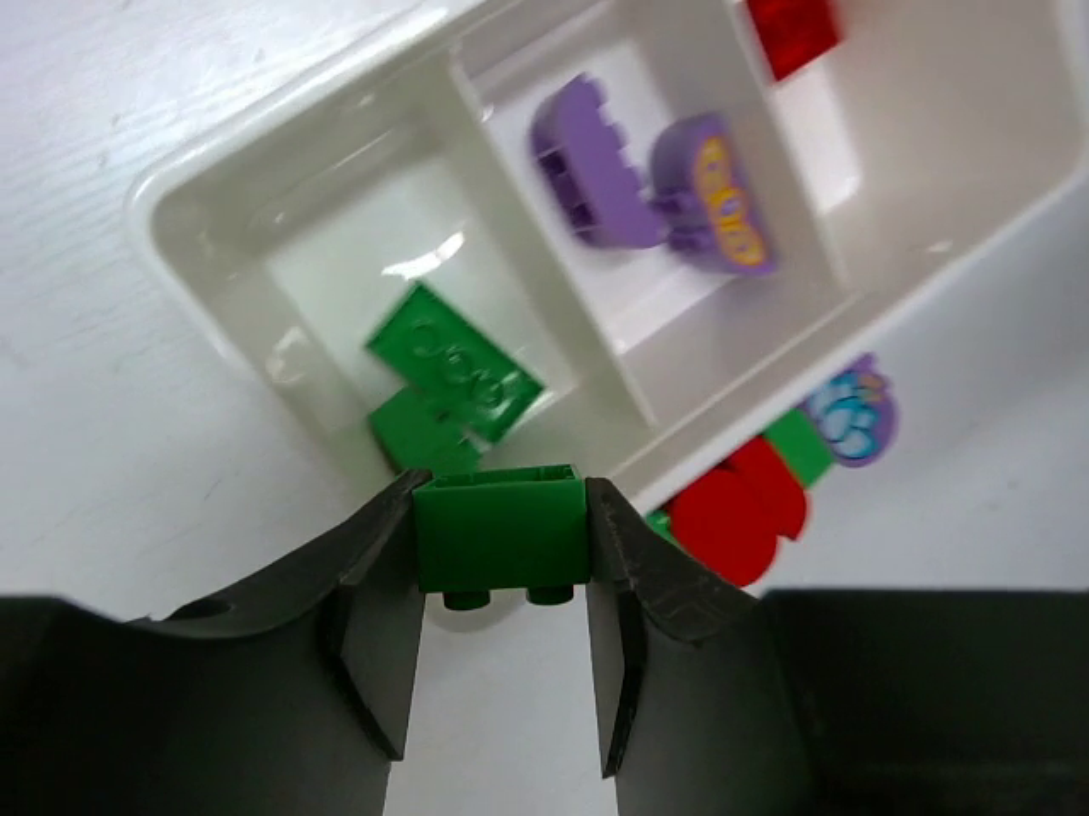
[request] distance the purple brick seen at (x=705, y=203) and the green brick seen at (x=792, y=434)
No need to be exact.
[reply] 11 cm
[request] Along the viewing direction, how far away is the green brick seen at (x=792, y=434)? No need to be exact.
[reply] 29 cm
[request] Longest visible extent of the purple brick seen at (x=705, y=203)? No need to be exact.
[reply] 6 cm
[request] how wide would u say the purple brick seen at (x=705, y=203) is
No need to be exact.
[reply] 3 cm
